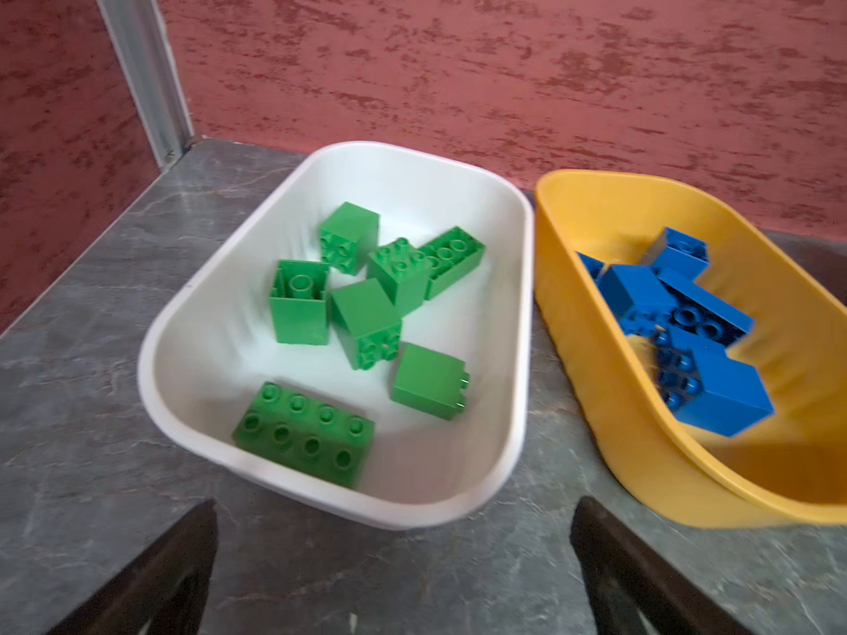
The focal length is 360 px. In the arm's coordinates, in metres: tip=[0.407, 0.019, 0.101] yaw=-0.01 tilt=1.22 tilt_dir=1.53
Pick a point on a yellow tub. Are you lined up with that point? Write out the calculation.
Yellow tub: pixel (817, 466)
Spot straight below the gripper: (371, 583)
Error right in the image ≈ 0.256 m
Error up in the image ≈ 0.052 m
Image right, in the arm's axes = (cos(yaw), sin(yaw)) = (cos(-0.01), sin(-0.01)) = (1.000, -0.010)
Image up, in the arm's axes = (-sin(yaw), cos(yaw)) = (0.010, 1.000)
Move = error right × image right + error up × image up = 0.256 × (1.000, -0.010) + 0.052 × (0.010, 1.000) = (0.257, 0.049) m
New position = tip + move = (0.407, 0.019) + (0.257, 0.049) = (0.664, 0.068) m
Length of the move = √(0.257² + 0.049²) = 0.262 m
Lined up (within 0.02 m)? 0.262 ≥ 0.02, so no
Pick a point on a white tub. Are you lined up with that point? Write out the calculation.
White tub: pixel (439, 466)
Spot straight below the gripper: (371, 583)
Error right in the image ≈ 0.035 m
Error up in the image ≈ 0.048 m
Image right, in the arm's axes = (cos(yaw), sin(yaw)) = (cos(-0.01), sin(-0.01)) = (1.000, -0.010)
Image up, in the arm's axes = (-sin(yaw), cos(yaw)) = (0.010, 1.000)
Move = error right × image right + error up × image up = 0.035 × (1.000, -0.010) + 0.048 × (0.010, 1.000) = (0.035, 0.048) m
New position = tip + move = (0.407, 0.019) + (0.035, 0.048) = (0.442, 0.067) m
Length of the move = √(0.035² + 0.048²) = 0.059 m
Lined up (within 0.02 m)? 0.059 ≥ 0.02, so no
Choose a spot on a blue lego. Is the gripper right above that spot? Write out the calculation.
Blue lego: pixel (679, 252)
Spot straight below the gripper: (371, 583)
Error right in the image ≈ 0.225 m
Error up in the image ≈ 0.189 m
Image right, in the arm's axes = (cos(yaw), sin(yaw)) = (cos(-0.01), sin(-0.01)) = (1.000, -0.010)
Image up, in the arm's axes = (-sin(yaw), cos(yaw)) = (0.010, 1.000)
Move = error right × image right + error up × image up = 0.225 × (1.000, -0.010) + 0.189 × (0.010, 1.000) = (0.227, 0.187) m
New position = tip + move = (0.407, 0.019) + (0.227, 0.187) = (0.634, 0.206) m
Length of the move = √(0.227² + 0.187²) = 0.294 m
Lined up (within 0.02 m)? 0.294 ≥ 0.02, so no
